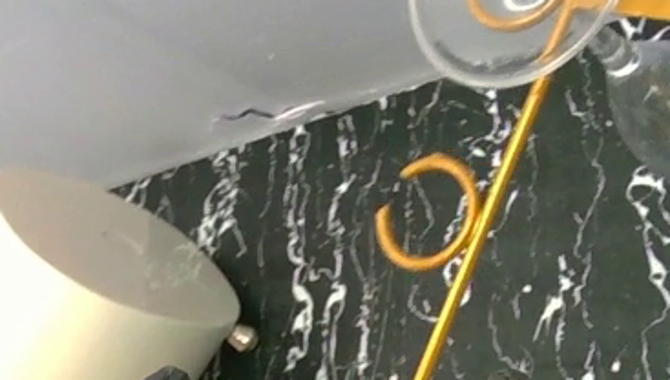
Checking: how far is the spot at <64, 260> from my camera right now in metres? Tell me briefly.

Around 0.622 m.

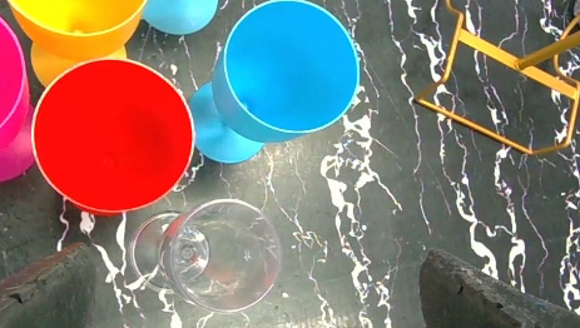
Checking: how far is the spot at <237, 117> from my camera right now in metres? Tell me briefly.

Around 0.327 m.

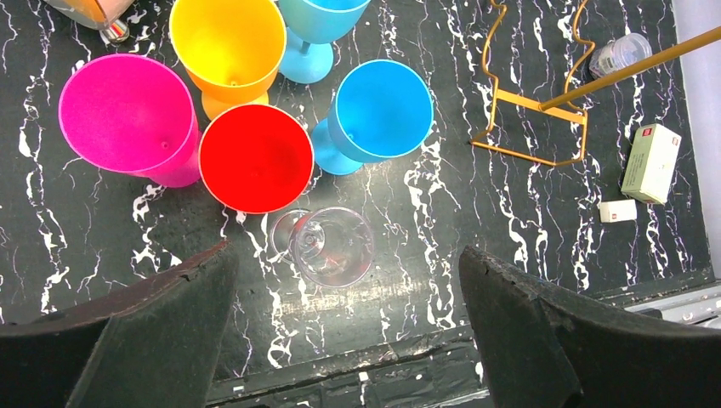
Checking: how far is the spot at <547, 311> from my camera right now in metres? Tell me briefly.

Around 0.084 m.

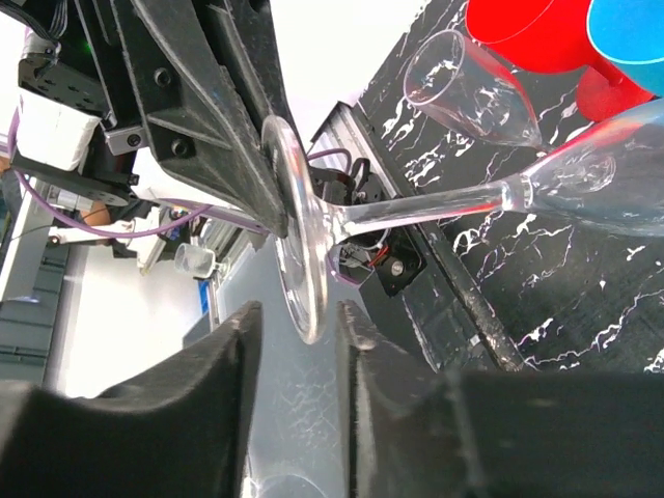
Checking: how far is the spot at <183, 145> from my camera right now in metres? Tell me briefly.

Around 0.190 m.

